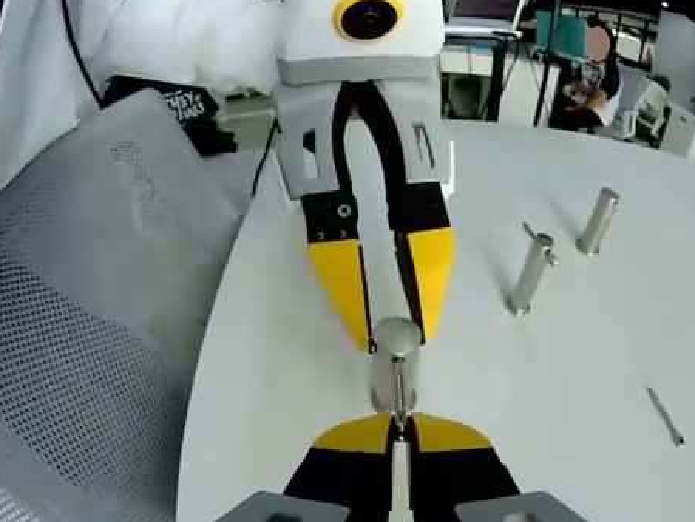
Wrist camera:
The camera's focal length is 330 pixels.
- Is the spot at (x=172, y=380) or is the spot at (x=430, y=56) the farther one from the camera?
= spot at (x=172, y=380)
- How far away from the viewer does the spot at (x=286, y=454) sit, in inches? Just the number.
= 5.9
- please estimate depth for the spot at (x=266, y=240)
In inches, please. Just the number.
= 11.4
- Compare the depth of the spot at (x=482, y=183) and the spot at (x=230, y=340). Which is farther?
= spot at (x=482, y=183)
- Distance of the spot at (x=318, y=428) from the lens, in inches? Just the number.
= 6.3
